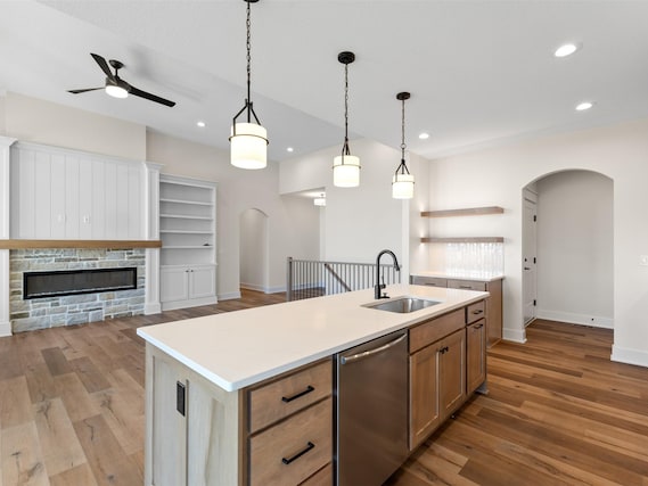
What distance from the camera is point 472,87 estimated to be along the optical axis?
292 cm

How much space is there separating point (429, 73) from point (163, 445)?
3151mm

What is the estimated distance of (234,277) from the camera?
24.8 feet

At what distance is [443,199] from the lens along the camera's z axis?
509cm

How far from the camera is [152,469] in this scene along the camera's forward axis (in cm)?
158

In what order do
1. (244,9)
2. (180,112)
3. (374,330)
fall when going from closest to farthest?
(374,330)
(244,9)
(180,112)

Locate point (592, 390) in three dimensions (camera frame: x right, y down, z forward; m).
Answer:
(2.48, 1.37, 2.81)

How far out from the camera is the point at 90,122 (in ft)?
17.9

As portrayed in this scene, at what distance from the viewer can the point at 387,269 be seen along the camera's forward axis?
5.85 metres

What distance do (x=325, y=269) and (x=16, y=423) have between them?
15.8 feet

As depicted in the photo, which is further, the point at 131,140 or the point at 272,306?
the point at 131,140

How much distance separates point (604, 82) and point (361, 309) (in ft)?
9.98

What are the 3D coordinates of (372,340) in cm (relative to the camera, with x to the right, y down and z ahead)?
(25, 49, 158)

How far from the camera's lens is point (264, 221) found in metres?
8.47

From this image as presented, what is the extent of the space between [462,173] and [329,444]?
4.58 metres

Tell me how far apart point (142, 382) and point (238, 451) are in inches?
102

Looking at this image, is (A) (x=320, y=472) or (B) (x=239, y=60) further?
(B) (x=239, y=60)

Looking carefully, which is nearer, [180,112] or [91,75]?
[91,75]

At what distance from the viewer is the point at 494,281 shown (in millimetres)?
4089

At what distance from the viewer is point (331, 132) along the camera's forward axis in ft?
19.8

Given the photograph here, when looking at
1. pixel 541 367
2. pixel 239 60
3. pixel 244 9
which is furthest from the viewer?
pixel 541 367

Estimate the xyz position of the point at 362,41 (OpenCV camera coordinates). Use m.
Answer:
(0.29, -1.47, 2.30)

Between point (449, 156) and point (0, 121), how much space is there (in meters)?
6.77
